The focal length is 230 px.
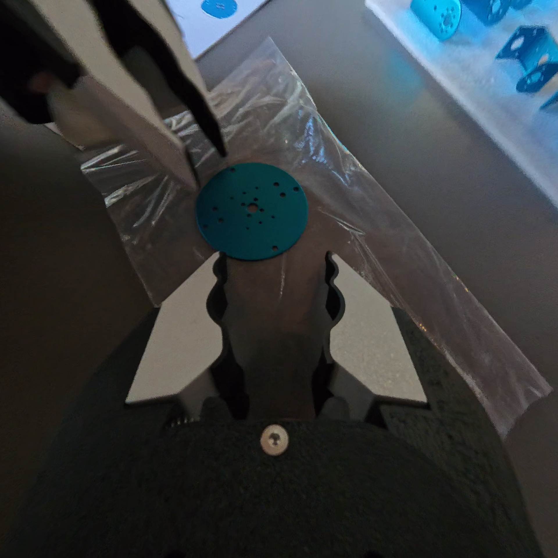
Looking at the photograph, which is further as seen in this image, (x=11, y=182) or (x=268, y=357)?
(x=11, y=182)

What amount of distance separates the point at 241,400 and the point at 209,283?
0.07m

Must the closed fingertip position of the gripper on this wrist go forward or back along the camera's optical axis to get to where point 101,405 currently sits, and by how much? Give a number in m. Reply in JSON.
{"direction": "back", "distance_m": 0.093}

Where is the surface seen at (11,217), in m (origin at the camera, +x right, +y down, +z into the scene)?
(-0.185, -0.043, 0.162)

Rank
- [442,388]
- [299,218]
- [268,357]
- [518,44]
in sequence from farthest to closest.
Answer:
[518,44]
[299,218]
[268,357]
[442,388]

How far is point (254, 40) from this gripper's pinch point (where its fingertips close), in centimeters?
22.3

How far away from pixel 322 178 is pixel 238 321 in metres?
0.12

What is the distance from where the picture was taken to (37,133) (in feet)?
0.60

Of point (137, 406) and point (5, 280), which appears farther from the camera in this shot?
point (5, 280)

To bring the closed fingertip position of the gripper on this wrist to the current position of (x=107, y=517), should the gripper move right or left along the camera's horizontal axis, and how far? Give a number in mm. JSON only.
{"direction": "left", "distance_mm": 28}

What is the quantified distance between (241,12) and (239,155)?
175mm

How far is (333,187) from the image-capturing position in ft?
0.58

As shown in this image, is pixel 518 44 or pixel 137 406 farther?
pixel 518 44

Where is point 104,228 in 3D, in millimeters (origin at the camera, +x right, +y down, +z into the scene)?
(-121, -35, 162)

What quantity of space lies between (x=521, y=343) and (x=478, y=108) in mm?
193

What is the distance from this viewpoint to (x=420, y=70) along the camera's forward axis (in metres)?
0.22

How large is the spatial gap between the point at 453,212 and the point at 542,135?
112 millimetres

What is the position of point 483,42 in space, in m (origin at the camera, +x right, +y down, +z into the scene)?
(0.195, -0.225, 0.223)

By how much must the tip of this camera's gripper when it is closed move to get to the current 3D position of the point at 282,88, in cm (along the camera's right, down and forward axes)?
(0.4, -14.2, 4.1)

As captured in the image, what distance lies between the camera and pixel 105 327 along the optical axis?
5.64 inches

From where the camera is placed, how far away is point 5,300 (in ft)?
0.48

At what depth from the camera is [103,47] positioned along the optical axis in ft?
0.34

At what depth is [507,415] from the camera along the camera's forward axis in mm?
135

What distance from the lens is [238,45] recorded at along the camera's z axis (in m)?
0.22

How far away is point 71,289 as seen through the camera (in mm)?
149

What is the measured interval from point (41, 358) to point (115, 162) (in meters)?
0.14

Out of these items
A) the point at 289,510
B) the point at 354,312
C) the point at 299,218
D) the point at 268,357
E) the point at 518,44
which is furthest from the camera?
the point at 518,44
